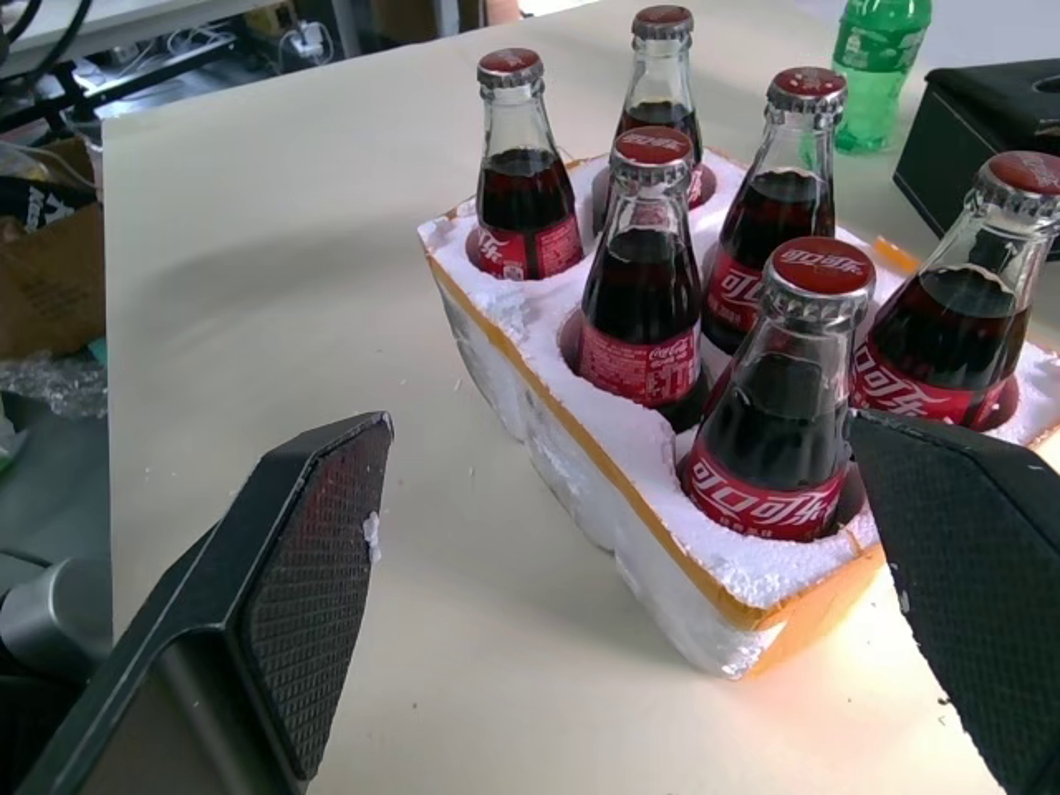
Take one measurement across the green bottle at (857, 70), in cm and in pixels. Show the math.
Physical size ~ 5.6 cm
Endpoints: (832, 65), (905, 80)
Size in the image = sqrt((905 - 832)**2 + (80 - 65)**2) = 75 px
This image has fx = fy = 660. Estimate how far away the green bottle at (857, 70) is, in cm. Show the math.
Distance = focal length * physical size / size in the image = 660 * 5.6 / 75 = 49.3 cm
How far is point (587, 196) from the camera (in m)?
0.34
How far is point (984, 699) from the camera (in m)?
0.07
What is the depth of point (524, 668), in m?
0.28
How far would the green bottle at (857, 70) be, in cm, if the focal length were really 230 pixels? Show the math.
Distance = focal length * physical size / size in the image = 230 * 5.6 / 75 = 17.2 cm
